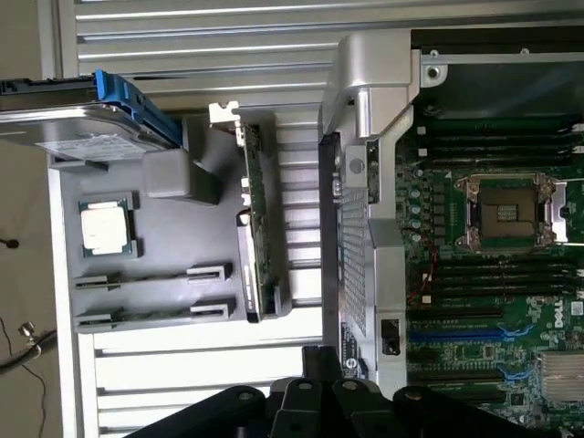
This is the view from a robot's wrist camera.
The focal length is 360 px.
For this photo, is the hard drive at (x=87, y=137) or the loose processor chip at (x=105, y=227) closer to the camera?
The hard drive

Is the upright expansion card at (x=256, y=247) or is the grey parts tray at (x=174, y=229) the farther one from the camera?
The grey parts tray

Tell me how far into the scene pixel (x=506, y=304) sits, measured from the camera. Report lengths in cm.
Roughly 34.8 centimetres

Pixel (x=503, y=337) is how far from the camera in cm?
Roughly 33.9 centimetres

Say which is nearer to the lens: pixel (x=45, y=252) or pixel (x=398, y=202).
Pixel (x=398, y=202)

The grey parts tray at (x=174, y=229) and pixel (x=506, y=304): distance in cm?
Roughly 33.5 centimetres

What is the distance between the camera and pixel (x=516, y=267) in cm?
Roughly 34.6 centimetres

